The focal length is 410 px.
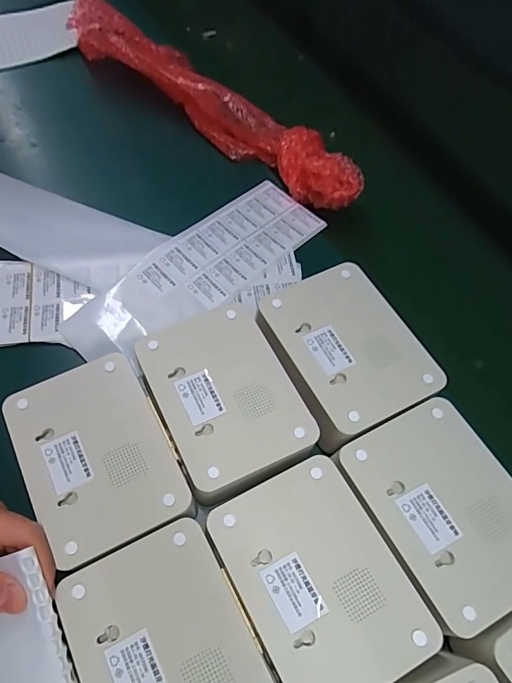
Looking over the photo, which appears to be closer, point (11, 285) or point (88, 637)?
point (88, 637)

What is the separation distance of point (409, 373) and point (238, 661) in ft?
0.791

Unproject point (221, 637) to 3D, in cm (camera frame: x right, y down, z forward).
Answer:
(-2.1, 18.3, 22.9)

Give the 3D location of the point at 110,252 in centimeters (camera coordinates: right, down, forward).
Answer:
(-15.4, -9.1, 43.2)

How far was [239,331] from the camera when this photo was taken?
13.71 inches

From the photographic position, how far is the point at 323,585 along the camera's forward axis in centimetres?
25.3

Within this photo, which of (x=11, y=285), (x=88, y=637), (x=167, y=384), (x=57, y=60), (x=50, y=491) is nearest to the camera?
(x=88, y=637)

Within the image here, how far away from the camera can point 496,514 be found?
289 millimetres

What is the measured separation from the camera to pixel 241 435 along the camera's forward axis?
30.0 cm

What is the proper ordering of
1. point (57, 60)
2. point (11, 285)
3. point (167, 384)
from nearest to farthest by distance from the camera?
point (167, 384), point (11, 285), point (57, 60)

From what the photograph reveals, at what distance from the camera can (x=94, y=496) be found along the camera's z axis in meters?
0.265

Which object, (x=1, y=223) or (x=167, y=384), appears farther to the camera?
(x=1, y=223)

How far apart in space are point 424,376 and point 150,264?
0.895 ft

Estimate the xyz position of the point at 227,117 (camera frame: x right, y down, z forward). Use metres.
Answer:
(-0.037, -0.256, 0.519)

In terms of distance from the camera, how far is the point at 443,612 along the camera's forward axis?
25.2cm

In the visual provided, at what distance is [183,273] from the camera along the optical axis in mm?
424

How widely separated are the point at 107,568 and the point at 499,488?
27.7 centimetres

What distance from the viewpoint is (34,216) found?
43.8 centimetres

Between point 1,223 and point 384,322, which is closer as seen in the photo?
point 384,322

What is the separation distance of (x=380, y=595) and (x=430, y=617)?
0.105ft

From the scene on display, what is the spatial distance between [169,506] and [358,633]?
14.3 cm

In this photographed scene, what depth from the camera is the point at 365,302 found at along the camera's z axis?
14.65 inches

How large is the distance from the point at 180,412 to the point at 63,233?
256 mm
